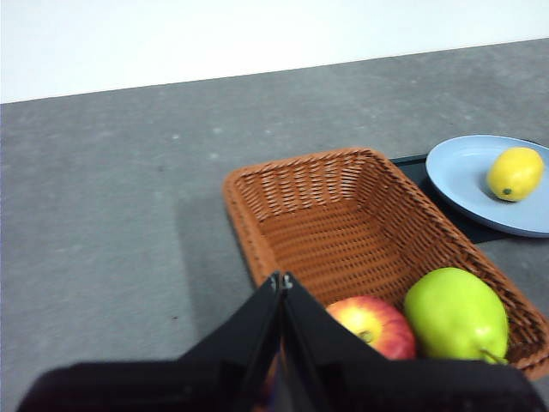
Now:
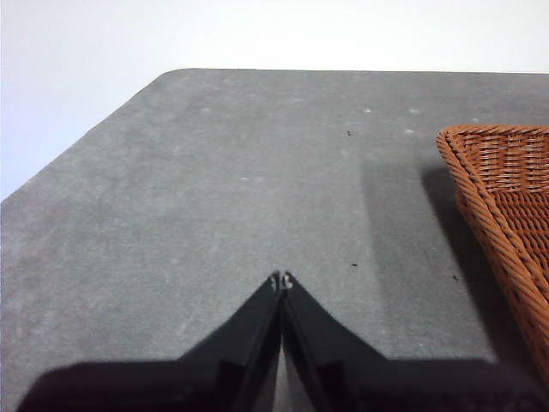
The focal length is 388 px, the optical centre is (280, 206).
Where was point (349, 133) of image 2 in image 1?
[161, 169]
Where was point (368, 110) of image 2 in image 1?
[176, 136]
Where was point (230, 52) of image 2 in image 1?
[18, 85]
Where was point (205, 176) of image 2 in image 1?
[18, 258]
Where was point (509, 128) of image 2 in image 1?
[279, 163]
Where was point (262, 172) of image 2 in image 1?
[79, 238]
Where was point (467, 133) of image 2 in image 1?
[247, 175]
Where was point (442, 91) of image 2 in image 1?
[240, 101]
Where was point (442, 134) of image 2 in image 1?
[227, 180]
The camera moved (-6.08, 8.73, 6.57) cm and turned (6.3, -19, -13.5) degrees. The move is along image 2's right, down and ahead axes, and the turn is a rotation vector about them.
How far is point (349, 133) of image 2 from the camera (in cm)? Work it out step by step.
In image 1: (161, 169)
Lens distortion: small
Without the rotation = (161, 169) rotated by (-6.3, 19, 13.5) degrees = (299, 202)
Shift in y = 202 - 133 = 69 px
Pixels from centre = 202 - 206 = -4 px
Depth = (focal length · move down - pixels from centre · move ahead) / shift = (388 · 8.73 - (-4) · 6.57) / 69 = (3387.24 - (-26.28)) / 69 = 3413.52 / 69 = 49.5 cm
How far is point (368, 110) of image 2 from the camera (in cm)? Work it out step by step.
In image 1: (176, 136)
Lens distortion: small
Without the rotation = (176, 136) rotated by (-6.3, 19, 13.5) degrees = (320, 174)
Shift in y = 174 - 110 = 64 px
Pixels from centre = 174 - 206 = -32 px
Depth = (focal length · move down - pixels from centre · move ahead) / shift = (388 · 8.73 - (-32) · 6.57) / 64 = (3387.24 - (-210.24)) / 64 = 3597.48 / 64 = 56.2 cm
